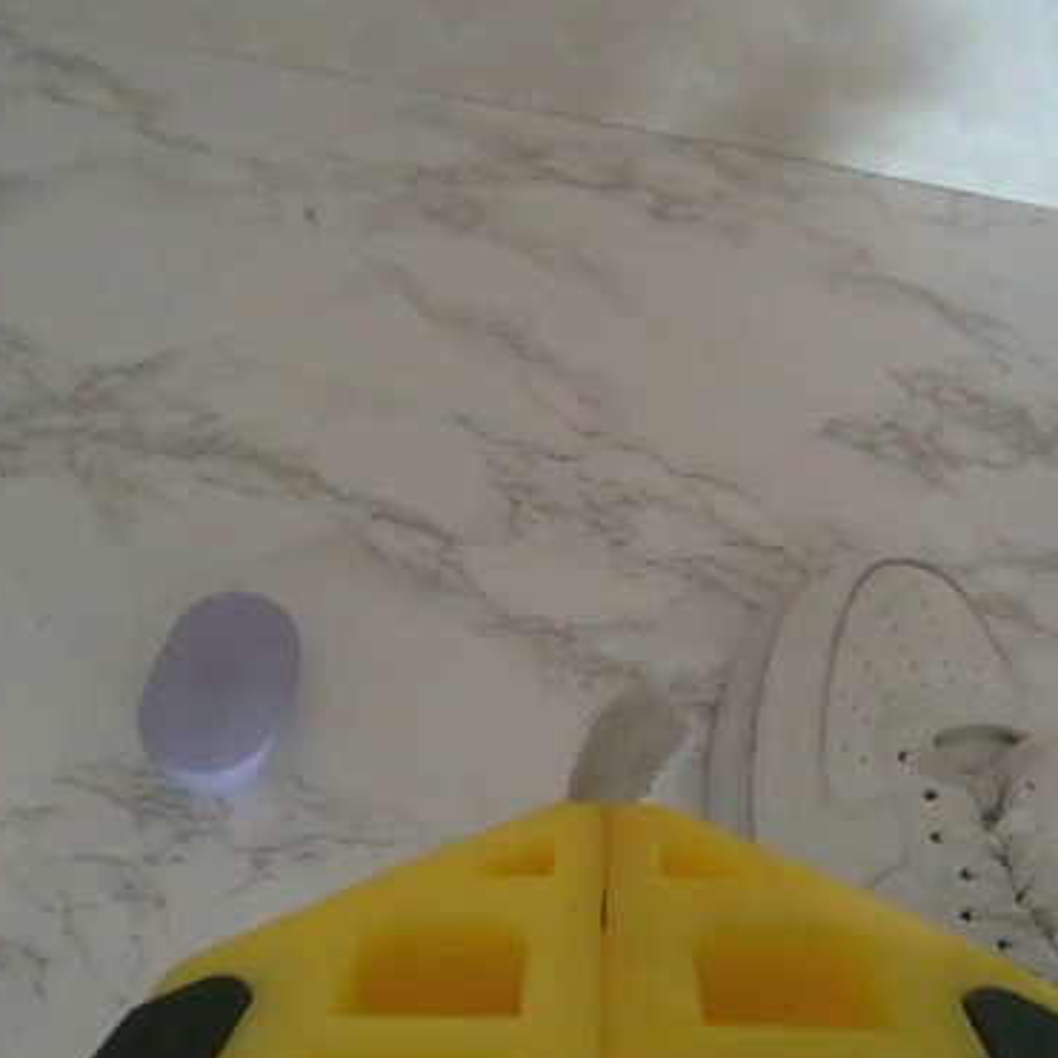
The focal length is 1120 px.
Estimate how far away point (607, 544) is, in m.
0.42
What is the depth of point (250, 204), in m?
0.46
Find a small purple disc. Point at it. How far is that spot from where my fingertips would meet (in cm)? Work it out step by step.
Where the fingertips would meet: at (607, 867), depth ≈ 9.5 cm
Small purple disc: at (221, 681), depth ≈ 32.9 cm
Forward = object depth - fingertip depth = 32.9 - 9.5 = 23.4 cm
Right of the fingertips ≈ -11.1 cm
Down from the fingertips ≈ 1.8 cm
Distance = sqrt(forward^2 + right^2 + down^2) = sqrt(23.4^2 + (-11.1)^2 + 1.8^2) = 26.0 cm
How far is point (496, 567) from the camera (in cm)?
40.2
